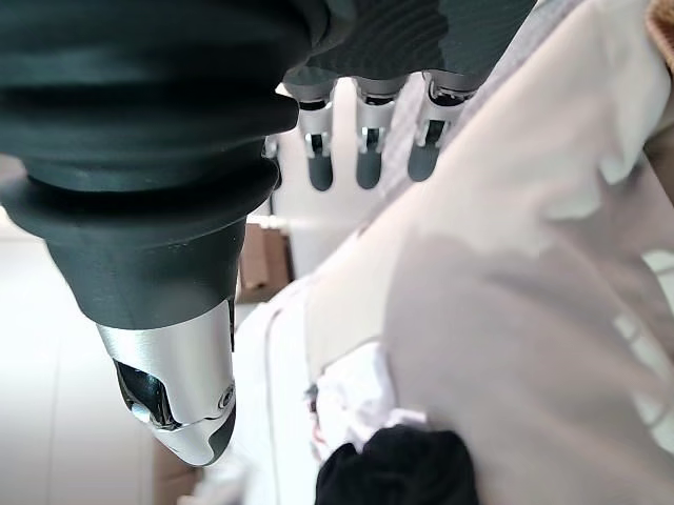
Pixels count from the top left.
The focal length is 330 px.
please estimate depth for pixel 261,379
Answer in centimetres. around 109.1 centimetres
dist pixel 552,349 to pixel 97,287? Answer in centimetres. around 37.9 centimetres
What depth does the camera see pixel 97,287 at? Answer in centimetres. around 5.8 centimetres
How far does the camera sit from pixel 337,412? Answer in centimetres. around 49.4 centimetres
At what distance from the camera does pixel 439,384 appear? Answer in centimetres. around 38.4 centimetres
